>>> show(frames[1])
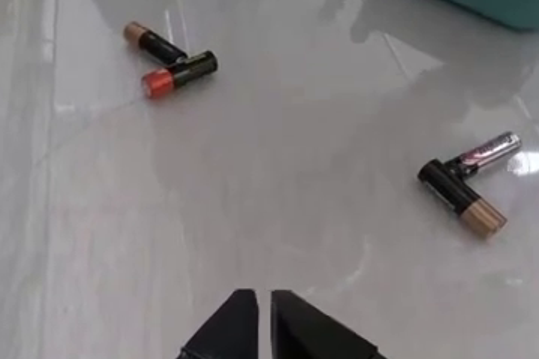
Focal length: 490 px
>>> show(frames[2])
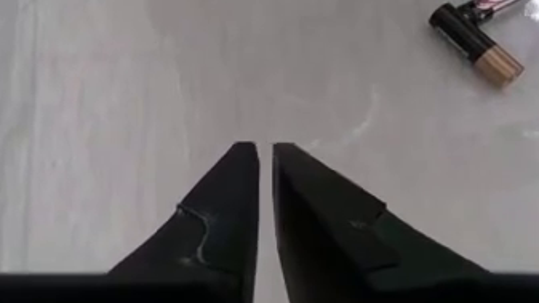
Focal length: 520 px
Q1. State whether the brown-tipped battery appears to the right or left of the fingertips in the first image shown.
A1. right

